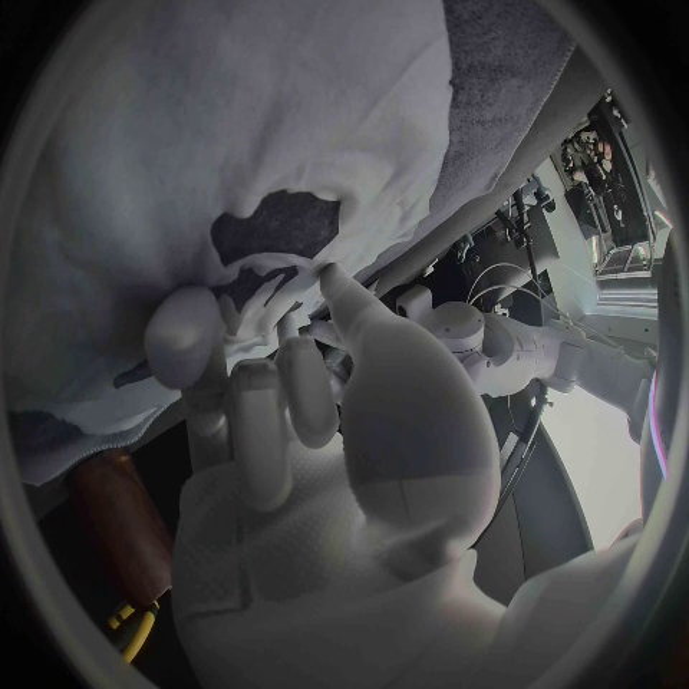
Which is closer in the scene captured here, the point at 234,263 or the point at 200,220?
the point at 200,220

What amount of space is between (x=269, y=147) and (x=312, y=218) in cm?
3.6

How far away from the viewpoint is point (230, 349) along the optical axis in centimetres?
12.6

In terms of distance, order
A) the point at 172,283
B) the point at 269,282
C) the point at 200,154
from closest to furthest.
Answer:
the point at 200,154 < the point at 172,283 < the point at 269,282

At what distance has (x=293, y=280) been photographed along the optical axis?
10.5cm

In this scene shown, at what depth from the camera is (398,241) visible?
15.6 centimetres

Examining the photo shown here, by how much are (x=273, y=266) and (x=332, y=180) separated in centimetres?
3.9

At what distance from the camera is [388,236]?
130mm

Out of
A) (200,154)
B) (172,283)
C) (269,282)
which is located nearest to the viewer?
(200,154)

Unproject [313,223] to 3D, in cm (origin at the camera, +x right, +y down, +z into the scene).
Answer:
(-1.0, -3.8, 7.0)

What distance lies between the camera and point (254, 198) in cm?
4.1

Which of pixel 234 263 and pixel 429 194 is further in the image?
pixel 429 194

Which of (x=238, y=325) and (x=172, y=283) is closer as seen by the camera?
(x=172, y=283)

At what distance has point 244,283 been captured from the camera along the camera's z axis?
75 millimetres

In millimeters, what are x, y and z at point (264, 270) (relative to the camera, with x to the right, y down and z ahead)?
(-32, -25, 77)

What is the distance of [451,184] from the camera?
0.104 metres

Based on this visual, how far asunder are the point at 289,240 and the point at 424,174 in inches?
2.83

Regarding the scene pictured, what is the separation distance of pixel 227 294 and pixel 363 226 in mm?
74

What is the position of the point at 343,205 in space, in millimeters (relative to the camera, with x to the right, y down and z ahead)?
(2, -44, 70)

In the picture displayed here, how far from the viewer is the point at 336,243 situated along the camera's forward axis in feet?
0.315

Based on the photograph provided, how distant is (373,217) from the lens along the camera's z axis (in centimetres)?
9.3

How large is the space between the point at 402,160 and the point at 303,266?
6.2 centimetres

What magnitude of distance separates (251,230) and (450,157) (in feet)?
0.331
